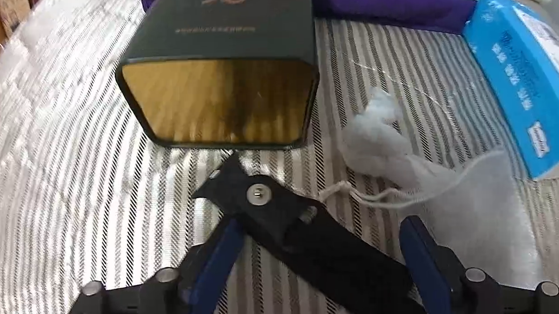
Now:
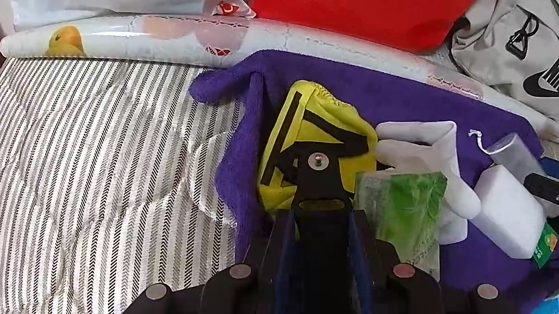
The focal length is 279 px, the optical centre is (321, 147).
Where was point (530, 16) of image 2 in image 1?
out of view
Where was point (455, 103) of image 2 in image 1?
out of view
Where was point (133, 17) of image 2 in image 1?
out of view
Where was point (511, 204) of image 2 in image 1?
out of view
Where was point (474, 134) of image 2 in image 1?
out of view
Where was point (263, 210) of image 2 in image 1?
out of view
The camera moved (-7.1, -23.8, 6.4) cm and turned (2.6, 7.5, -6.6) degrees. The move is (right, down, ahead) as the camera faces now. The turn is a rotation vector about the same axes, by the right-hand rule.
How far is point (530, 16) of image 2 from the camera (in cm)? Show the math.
Same point in image 1: out of view, so can't triangulate
Estimated depth: about 25.1 cm
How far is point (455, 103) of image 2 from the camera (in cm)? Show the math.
Same point in image 1: out of view, so can't triangulate
Estimated depth: about 24.7 cm
